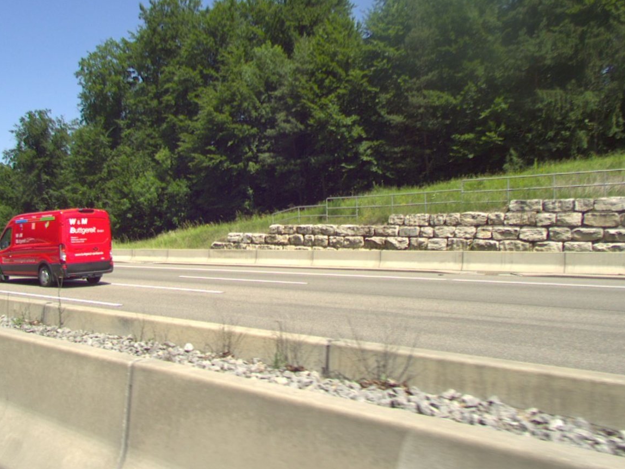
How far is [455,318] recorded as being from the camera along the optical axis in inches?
408

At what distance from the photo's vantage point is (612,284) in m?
17.9

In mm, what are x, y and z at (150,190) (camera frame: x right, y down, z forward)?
(-15552, -4146, 50520)

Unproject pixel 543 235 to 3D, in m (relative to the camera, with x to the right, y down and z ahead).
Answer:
(9.60, 0.06, 24.92)

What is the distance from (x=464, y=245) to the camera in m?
26.6

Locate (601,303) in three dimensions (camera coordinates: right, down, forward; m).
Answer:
(6.07, 1.44, 12.78)

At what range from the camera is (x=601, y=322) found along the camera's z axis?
10.2 metres

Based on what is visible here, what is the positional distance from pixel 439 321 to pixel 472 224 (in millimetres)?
17431

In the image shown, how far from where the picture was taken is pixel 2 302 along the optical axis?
1253 centimetres

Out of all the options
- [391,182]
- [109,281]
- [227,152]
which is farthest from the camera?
[227,152]

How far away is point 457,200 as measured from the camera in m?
28.8

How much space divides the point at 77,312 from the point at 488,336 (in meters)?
7.80

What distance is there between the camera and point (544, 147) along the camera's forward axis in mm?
33302

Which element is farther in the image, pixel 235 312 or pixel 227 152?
pixel 227 152

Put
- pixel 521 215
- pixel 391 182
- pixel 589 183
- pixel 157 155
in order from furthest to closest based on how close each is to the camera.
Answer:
pixel 157 155 > pixel 391 182 > pixel 589 183 > pixel 521 215

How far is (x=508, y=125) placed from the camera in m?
39.2

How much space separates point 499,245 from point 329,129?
14.0 meters

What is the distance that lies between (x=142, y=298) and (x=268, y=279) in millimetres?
6815

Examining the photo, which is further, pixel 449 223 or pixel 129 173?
pixel 129 173

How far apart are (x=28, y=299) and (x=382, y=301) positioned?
898 centimetres

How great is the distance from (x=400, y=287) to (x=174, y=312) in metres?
7.94

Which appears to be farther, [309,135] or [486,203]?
[309,135]

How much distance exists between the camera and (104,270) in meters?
14.8
